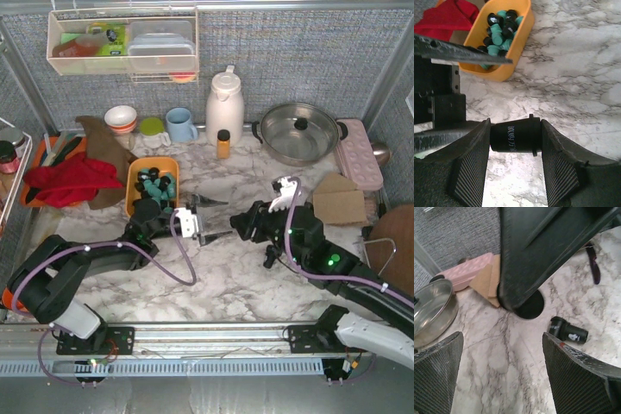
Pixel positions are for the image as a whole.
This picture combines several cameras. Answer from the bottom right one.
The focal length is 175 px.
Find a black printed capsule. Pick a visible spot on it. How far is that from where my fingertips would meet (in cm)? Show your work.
Where the fingertips would meet: at (496, 335), depth ≈ 15.0 cm
Black printed capsule: at (569, 331), depth ≈ 31.9 cm
Ahead = object depth - fingertip depth = 31.9 - 15.0 = 16.9 cm
Right of the fingertips ≈ 12.5 cm
Down from the fingertips ≈ 1.3 cm
Total distance = √(ahead² + right² + down²) = √(16.9² + 12.5² + 1.3²) = 21.1 cm
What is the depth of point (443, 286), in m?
0.630
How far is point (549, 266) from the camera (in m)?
0.105
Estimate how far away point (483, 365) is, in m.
0.392
